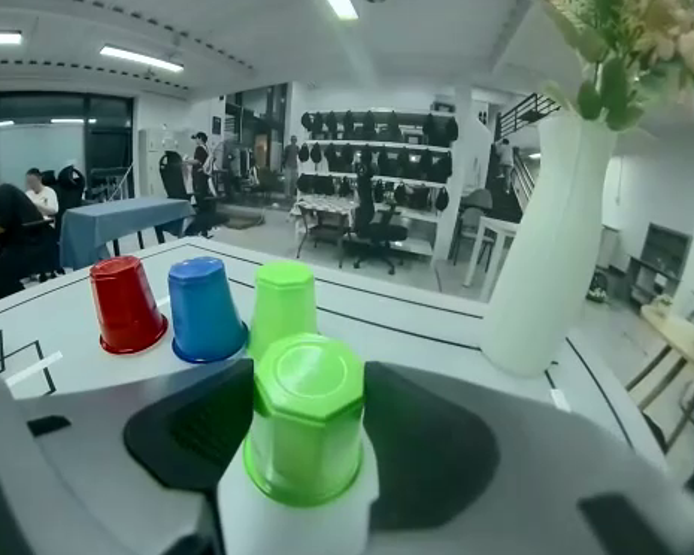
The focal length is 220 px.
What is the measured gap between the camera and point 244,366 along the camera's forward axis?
8.5cm

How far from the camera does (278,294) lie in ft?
0.536

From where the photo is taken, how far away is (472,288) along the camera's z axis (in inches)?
94.53

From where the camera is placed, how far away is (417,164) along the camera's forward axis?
8.234 ft

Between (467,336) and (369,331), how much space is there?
12.0 centimetres

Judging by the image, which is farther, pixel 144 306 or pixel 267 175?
pixel 267 175

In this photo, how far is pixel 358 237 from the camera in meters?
2.627

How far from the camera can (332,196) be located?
2898 mm

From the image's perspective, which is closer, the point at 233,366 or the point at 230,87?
the point at 233,366

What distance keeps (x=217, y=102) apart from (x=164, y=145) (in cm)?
186.5

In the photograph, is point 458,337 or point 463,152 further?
point 463,152

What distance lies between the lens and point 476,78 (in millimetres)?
2236

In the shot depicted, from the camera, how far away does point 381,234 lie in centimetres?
249.0

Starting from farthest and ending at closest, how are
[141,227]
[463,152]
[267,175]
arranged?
1. [267,175]
2. [463,152]
3. [141,227]

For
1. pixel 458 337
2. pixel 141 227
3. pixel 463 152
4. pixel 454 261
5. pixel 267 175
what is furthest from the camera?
pixel 267 175

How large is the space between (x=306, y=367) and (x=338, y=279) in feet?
0.882

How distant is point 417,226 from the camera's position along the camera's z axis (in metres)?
3.252

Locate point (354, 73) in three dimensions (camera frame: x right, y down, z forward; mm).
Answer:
(239, -3179, 2756)

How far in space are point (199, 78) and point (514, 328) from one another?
5487 mm

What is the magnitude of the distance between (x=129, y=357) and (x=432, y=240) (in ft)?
11.427

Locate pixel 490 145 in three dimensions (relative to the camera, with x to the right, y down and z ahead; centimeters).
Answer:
(284.3, -242.2, 362.2)

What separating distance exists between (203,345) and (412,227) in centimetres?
336.9

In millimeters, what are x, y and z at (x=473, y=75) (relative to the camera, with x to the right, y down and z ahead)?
(1863, -2654, 2223)
